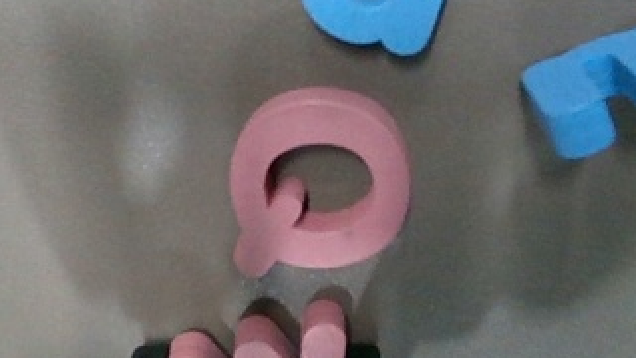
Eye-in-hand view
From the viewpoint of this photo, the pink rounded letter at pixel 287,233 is 137 mm away.
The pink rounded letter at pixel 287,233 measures 31 mm across.
